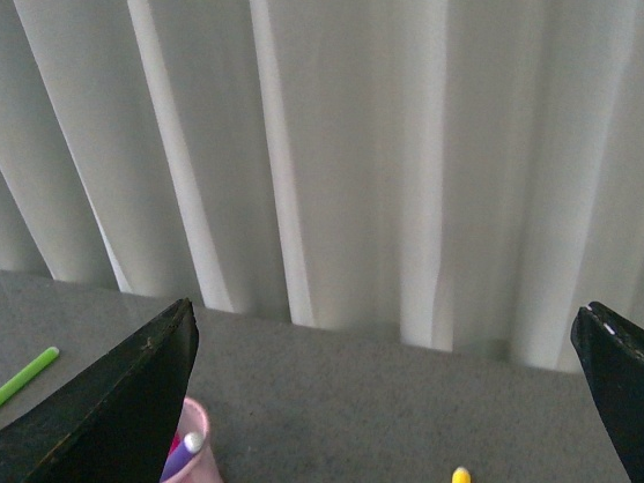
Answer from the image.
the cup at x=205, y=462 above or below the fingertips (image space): Below
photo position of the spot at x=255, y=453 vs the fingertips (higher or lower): Lower
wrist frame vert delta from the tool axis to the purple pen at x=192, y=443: Down 10.4 inches
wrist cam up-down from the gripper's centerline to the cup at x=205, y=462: Down 11.8 inches
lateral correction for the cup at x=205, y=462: Left
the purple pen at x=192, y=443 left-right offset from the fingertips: Left 4.8 inches
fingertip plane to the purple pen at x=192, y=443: 5.5 inches
